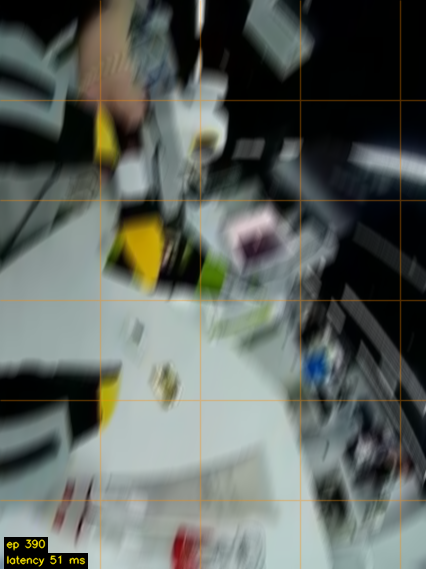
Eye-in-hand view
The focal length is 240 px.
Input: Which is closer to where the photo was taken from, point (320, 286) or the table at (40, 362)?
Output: The table at (40, 362).
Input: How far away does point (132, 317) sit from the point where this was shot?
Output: 16.5 inches.
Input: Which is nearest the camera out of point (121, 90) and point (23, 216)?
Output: Point (121, 90).
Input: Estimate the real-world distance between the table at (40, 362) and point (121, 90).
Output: 11.5 inches.
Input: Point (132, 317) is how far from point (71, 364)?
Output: 7.1 inches.
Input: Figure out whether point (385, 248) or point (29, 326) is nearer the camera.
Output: Point (29, 326).
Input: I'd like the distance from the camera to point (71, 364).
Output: 9.7 inches.
